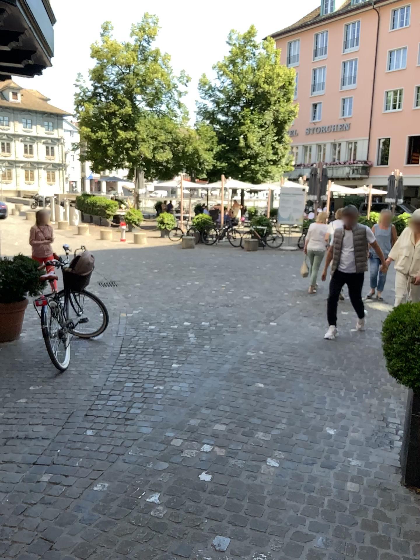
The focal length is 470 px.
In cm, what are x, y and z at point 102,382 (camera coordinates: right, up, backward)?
(-100, -96, -434)

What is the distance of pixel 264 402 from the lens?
3998mm

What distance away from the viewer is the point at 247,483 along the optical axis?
2805 millimetres

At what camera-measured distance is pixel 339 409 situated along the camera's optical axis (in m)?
3.90

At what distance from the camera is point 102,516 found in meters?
2.48

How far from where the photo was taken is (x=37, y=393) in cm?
405

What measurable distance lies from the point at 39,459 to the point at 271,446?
1.54 metres

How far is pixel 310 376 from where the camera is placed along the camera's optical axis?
15.2 feet

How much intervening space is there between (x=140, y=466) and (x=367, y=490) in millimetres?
1385

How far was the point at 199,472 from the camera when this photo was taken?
2.91 m

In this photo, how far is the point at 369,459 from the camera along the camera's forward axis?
3.11 metres

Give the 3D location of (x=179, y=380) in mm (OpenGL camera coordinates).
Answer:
(-298, -967, -4445)

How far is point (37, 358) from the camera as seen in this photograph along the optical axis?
16.2 ft

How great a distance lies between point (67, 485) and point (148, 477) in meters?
0.47

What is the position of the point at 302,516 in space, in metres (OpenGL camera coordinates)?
(0.49, -1.27, -2.52)
